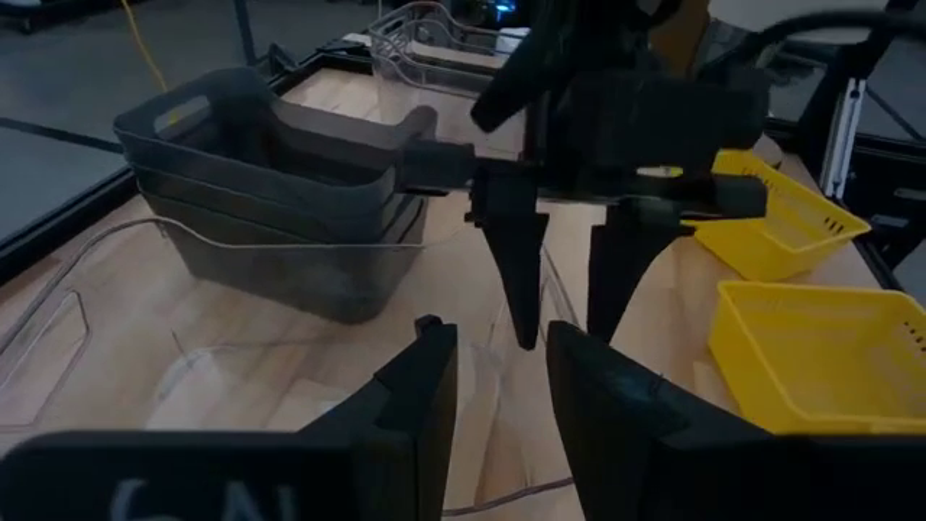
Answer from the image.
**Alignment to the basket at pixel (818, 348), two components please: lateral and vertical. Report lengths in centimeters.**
right: 27.4, down: 13.6

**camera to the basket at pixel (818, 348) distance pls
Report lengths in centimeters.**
37.6

